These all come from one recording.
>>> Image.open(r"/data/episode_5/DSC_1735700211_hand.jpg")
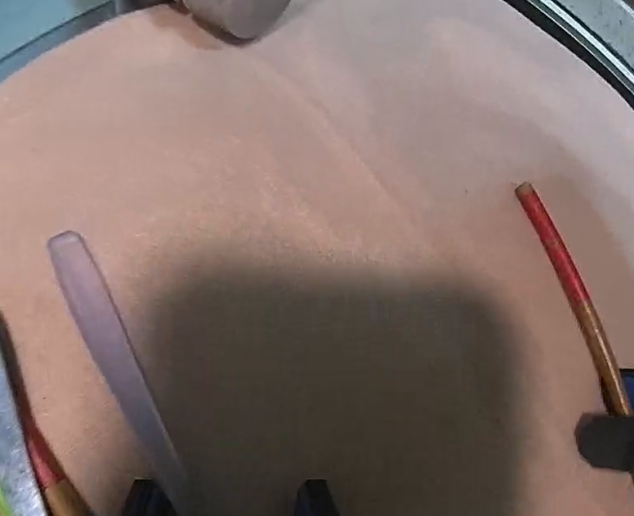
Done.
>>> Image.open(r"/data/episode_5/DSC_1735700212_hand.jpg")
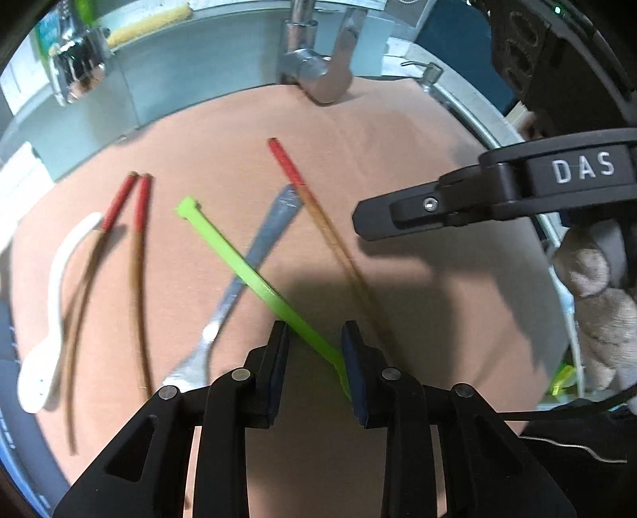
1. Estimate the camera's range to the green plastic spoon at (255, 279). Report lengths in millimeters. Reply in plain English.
The camera is 130mm from the green plastic spoon at (255, 279).
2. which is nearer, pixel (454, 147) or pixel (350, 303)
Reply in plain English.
The closer one is pixel (350, 303).
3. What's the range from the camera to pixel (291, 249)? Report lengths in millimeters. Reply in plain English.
I'd estimate 141mm.
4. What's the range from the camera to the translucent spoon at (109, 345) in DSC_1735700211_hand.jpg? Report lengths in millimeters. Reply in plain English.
Depth: 124mm.
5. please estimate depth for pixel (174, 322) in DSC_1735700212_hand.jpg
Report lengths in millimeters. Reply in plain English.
The depth is 116mm.
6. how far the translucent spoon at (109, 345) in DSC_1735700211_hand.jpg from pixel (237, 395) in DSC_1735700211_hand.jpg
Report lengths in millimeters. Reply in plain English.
~37mm
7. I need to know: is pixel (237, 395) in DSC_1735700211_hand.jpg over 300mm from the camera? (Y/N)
N
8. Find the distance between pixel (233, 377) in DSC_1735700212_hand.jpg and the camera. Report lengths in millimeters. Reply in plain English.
The depth is 74mm.
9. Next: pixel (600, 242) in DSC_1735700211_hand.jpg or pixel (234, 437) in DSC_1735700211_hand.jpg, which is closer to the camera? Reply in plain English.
That would be pixel (234, 437) in DSC_1735700211_hand.jpg.
